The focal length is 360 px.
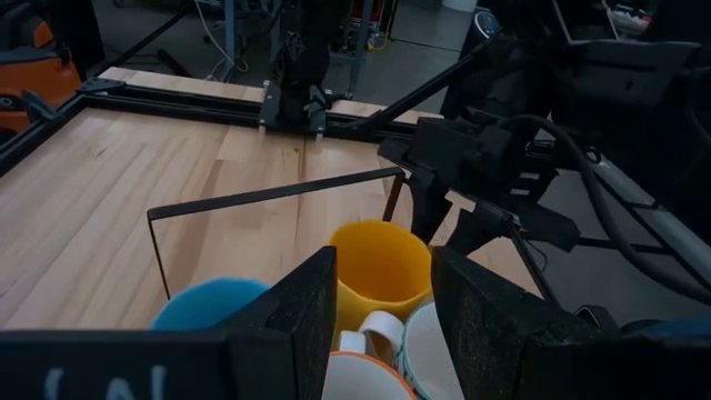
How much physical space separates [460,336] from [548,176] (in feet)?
2.70

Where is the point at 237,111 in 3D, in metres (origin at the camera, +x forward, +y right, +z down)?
(0.705, -0.237, -0.180)

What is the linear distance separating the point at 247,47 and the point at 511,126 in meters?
3.64

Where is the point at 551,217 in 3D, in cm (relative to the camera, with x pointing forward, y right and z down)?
(25.2, 13.6, 1.0)

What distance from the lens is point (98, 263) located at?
0.40 meters

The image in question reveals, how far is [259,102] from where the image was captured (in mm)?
744

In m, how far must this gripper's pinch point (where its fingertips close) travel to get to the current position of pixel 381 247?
0.21

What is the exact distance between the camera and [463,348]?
0.08 meters

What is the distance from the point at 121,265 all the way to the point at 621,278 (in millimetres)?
2336

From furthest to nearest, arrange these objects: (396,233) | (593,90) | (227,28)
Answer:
1. (227,28)
2. (396,233)
3. (593,90)

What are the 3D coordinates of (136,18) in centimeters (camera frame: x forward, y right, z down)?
(361.5, -225.6, -188.2)

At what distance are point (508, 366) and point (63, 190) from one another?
1.925ft

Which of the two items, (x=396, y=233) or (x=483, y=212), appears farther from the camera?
(x=396, y=233)

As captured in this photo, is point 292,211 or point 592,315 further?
point 292,211

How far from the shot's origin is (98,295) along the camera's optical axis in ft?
1.22

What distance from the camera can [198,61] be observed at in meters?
3.09

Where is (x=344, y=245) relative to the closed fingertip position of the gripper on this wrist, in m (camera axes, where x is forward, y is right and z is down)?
(0.203, -0.022, 0.017)

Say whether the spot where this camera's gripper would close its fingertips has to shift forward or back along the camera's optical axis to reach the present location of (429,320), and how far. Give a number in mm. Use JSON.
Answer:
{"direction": "forward", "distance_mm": 148}

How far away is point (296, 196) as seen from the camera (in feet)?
1.82

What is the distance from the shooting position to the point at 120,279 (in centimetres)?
38.9

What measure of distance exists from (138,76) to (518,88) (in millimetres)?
766

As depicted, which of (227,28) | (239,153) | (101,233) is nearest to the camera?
(101,233)

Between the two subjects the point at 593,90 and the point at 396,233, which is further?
the point at 396,233

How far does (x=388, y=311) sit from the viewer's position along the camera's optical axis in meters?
0.26

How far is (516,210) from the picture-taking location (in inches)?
10.29

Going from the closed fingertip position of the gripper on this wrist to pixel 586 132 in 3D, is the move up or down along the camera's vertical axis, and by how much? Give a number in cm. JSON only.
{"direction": "up", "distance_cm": 6.9}

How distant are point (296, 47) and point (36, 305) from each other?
1.532 feet
